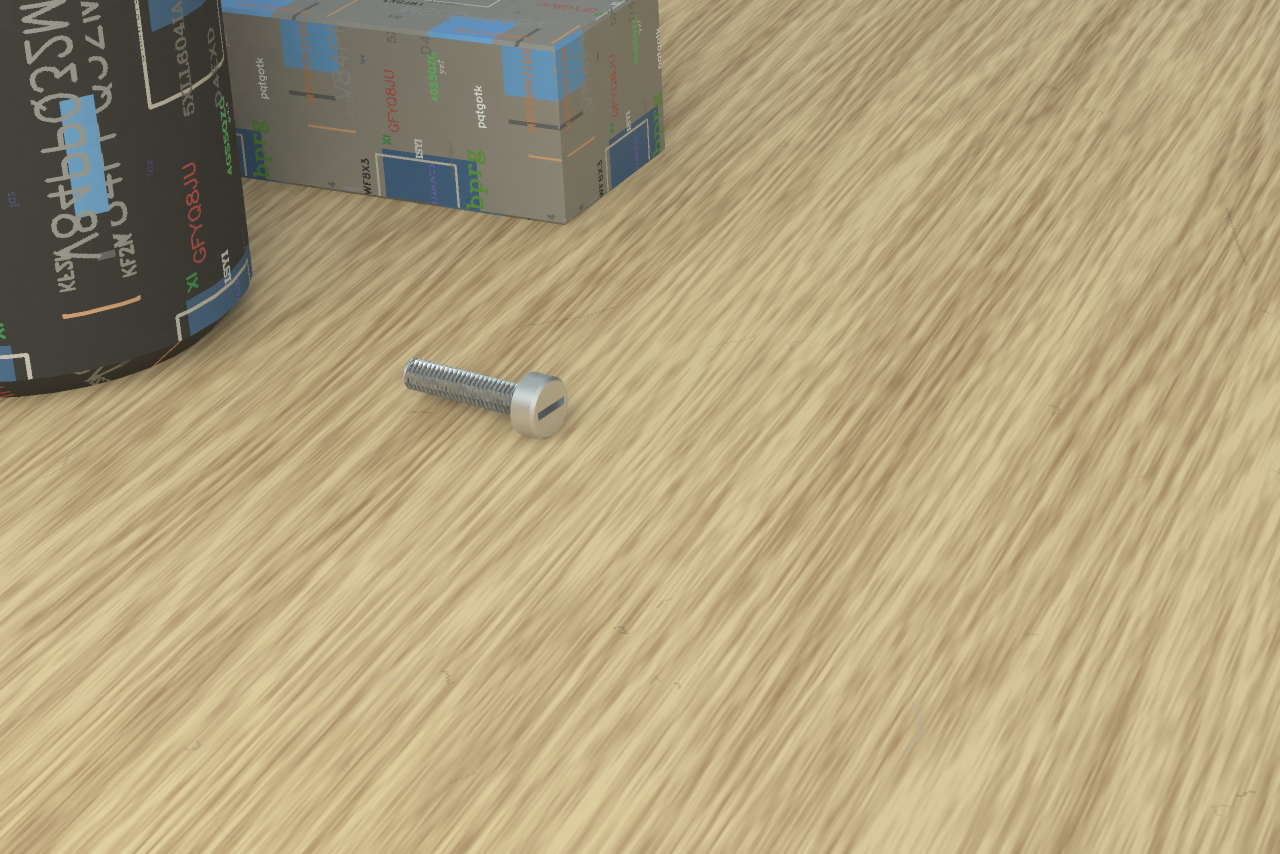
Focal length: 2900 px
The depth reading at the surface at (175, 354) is 55.0 centimetres.
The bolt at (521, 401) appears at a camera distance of 50.5 centimetres.
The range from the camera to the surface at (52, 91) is 50.9 centimetres.
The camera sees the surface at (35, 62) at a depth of 50.6 centimetres.
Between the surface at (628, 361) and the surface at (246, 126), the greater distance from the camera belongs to the surface at (246, 126).
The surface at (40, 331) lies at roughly 52.6 centimetres from the camera.
